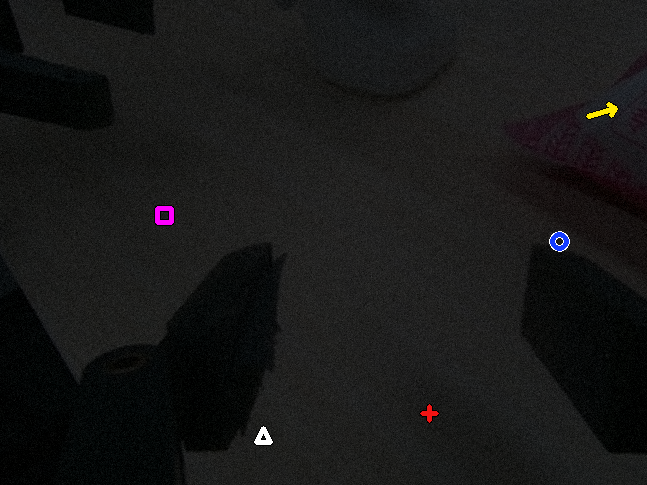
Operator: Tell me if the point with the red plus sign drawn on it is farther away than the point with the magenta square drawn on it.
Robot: no
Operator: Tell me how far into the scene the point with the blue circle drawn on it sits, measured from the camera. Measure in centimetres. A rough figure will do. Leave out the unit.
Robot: 16
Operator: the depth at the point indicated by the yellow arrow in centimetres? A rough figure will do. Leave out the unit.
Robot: 15
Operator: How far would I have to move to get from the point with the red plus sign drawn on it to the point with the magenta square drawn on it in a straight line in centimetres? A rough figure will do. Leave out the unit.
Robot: 15
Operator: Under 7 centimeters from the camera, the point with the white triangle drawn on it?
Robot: no
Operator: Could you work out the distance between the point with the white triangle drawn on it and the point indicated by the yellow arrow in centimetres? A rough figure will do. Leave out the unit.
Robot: 16
